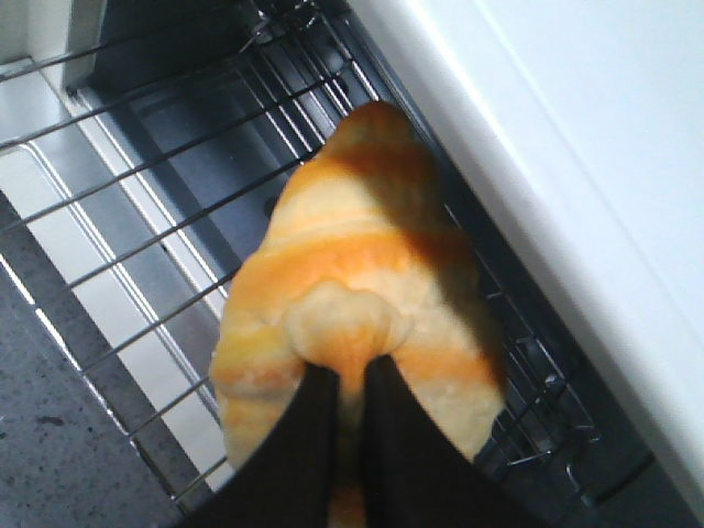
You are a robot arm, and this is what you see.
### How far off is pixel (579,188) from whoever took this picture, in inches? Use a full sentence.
The depth of pixel (579,188) is 3.4 inches.

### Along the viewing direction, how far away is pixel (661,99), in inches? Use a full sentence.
Relative to the camera, pixel (661,99) sits at a depth of 4.2 inches.

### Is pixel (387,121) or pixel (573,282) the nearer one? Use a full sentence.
Comparing pixel (387,121) and pixel (573,282), the smaller distance from the camera belongs to pixel (573,282).

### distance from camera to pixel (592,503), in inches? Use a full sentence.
Pixel (592,503) sits 9.4 inches from the camera.

